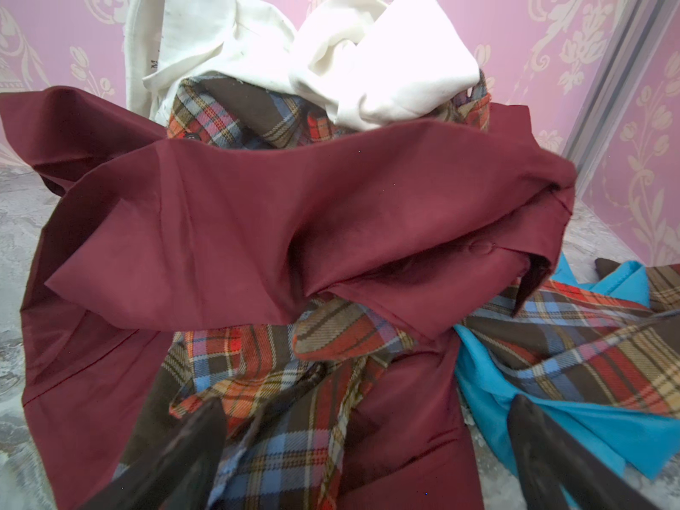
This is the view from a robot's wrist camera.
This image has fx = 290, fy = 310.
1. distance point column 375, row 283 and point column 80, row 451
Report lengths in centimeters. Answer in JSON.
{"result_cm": 20.0}
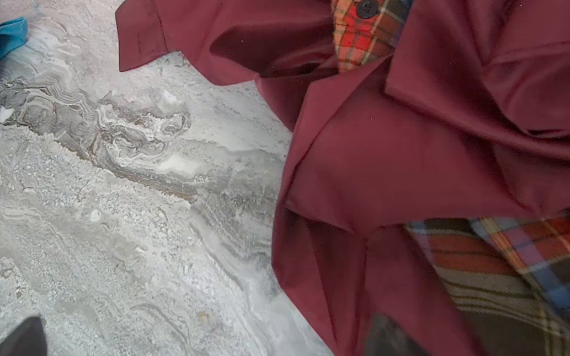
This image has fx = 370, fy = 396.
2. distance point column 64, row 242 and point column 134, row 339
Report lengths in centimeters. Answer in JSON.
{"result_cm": 9.8}
